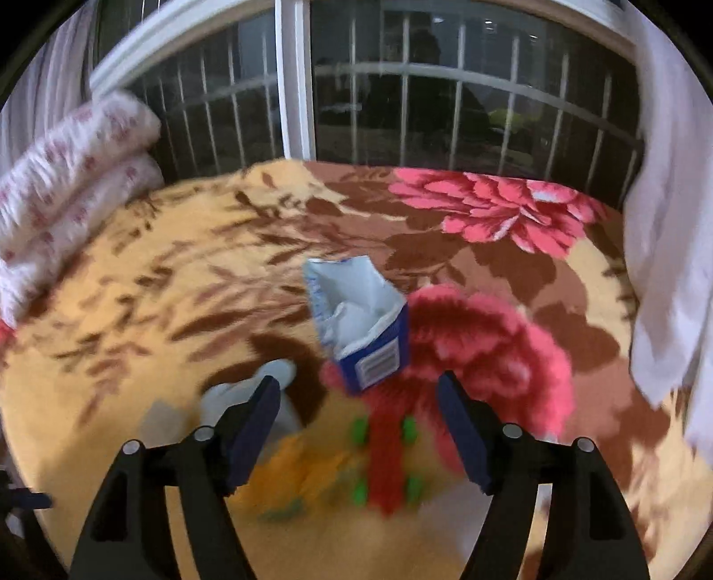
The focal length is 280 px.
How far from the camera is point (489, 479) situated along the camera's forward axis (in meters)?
0.061

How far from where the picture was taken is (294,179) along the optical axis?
0.433m

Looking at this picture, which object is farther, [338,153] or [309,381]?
[338,153]

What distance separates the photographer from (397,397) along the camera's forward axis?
184 mm

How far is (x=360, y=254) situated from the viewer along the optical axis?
11.77 inches

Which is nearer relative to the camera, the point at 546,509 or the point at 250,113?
the point at 546,509

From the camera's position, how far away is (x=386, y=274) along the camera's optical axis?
0.273 meters

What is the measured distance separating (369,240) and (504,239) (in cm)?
17.4

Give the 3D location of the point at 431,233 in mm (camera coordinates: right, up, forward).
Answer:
(89, 94, 322)

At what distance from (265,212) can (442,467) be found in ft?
1.251

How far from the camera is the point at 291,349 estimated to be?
0.703 feet

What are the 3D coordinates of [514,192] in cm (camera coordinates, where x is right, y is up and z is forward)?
(25.4, 19.4, 37.1)

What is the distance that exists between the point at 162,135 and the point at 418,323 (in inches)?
39.74

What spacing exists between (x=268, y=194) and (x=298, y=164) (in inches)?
3.39

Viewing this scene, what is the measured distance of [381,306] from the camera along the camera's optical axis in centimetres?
14.8

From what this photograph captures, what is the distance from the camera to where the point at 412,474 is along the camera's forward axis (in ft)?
0.488

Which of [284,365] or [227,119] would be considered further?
[227,119]

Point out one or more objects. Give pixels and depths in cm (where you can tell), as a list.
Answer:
- barred window (401,98)
- packet (362,323): 14.7 cm
- folded floral quilt (66,187)
